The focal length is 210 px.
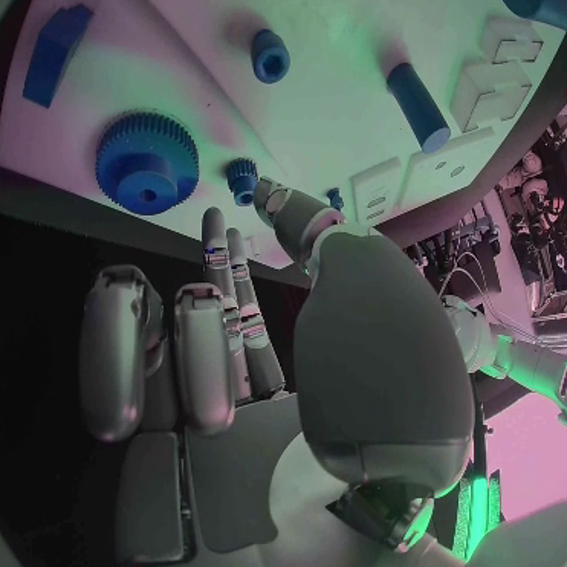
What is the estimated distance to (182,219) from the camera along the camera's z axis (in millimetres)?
167

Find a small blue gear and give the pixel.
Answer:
[242, 179]

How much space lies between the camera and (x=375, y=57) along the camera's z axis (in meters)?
0.069

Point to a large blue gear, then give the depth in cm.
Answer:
(145, 161), 8.5 cm

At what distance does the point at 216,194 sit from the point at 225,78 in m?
0.091

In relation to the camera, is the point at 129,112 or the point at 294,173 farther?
the point at 294,173

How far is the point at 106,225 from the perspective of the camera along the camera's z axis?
144 millimetres

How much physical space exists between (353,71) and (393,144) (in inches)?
3.52

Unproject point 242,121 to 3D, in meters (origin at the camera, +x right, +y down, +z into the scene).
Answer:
(-0.024, -0.073, 0.101)

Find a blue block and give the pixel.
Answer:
(55,35)

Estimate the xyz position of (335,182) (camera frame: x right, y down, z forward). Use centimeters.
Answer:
(4.9, -7.7, 18.3)

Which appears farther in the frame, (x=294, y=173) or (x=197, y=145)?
(x=294, y=173)

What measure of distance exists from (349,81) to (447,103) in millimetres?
98

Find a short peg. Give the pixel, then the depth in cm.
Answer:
(269, 57), 5.3 cm

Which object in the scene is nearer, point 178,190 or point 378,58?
point 378,58

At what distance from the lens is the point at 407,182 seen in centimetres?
19.9

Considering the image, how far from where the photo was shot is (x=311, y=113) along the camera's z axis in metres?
0.096

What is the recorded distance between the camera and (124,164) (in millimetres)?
83

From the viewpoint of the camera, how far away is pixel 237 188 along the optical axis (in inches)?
5.03

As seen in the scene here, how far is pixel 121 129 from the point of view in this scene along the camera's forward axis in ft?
0.234

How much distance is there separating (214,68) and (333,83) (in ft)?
0.186
